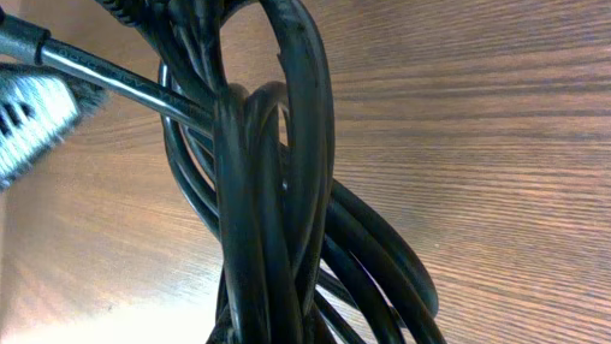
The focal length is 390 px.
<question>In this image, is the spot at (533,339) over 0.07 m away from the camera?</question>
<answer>Yes</answer>
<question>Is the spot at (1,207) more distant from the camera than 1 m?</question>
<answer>No</answer>
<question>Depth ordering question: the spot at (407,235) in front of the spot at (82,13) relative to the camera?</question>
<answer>Yes</answer>
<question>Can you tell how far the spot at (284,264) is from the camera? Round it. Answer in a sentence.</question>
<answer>The spot at (284,264) sits about 0.08 m away.</answer>
